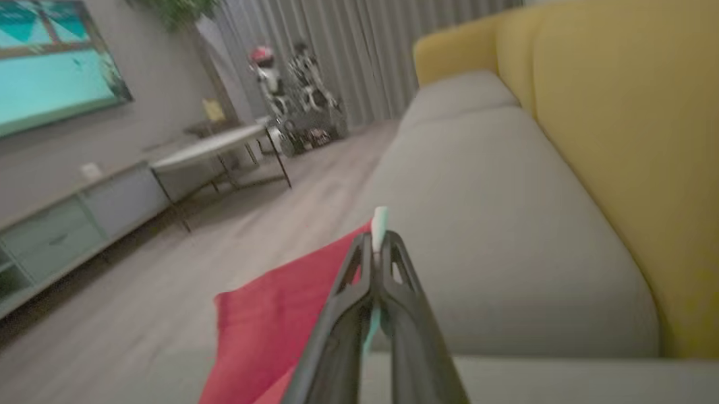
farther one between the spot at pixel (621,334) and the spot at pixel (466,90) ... the spot at pixel (466,90)
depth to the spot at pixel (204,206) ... 2.66 meters
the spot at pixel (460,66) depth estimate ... 2.50 meters
